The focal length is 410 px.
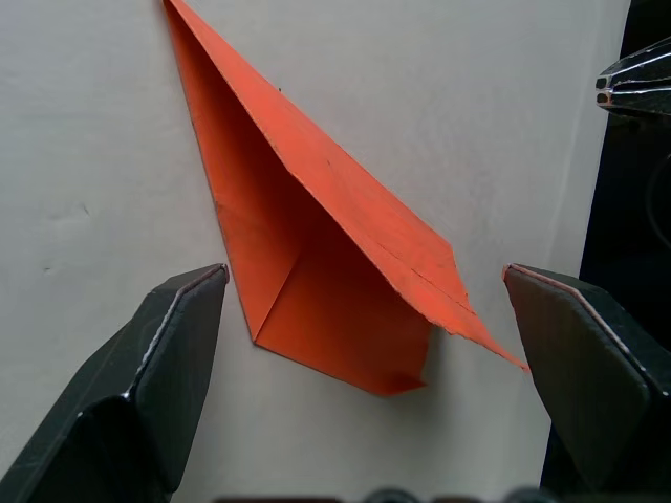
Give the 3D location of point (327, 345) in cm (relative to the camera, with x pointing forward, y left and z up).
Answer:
(12.8, 0.3, -2.9)

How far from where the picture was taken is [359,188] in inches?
5.55

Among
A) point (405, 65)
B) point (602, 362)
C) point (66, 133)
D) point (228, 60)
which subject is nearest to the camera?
point (602, 362)

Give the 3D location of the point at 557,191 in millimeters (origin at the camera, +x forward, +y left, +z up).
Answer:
(259, -140, 37)

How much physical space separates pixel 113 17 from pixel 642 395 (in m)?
0.126

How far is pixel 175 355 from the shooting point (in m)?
0.072

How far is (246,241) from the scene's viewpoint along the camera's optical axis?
113 mm

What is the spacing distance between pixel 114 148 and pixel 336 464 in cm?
10.8

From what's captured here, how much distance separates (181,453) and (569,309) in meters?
0.073

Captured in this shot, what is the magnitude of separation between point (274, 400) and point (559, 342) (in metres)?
0.074

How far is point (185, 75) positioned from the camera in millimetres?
106

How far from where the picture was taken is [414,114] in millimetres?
170

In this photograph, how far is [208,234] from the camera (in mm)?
106

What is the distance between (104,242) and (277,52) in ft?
0.248

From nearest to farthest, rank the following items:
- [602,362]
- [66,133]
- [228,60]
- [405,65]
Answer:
[602,362] → [66,133] → [228,60] → [405,65]

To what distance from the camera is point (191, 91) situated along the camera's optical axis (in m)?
0.107

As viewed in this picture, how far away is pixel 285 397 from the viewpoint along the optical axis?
0.117 m

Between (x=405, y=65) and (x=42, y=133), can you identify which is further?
(x=405, y=65)

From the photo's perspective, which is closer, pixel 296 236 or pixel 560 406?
pixel 560 406

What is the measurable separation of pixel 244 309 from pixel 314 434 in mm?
44

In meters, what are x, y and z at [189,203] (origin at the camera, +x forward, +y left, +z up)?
(0.104, 0.037, 0.012)

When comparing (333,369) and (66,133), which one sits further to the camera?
(333,369)

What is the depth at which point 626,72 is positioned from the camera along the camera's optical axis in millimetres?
129
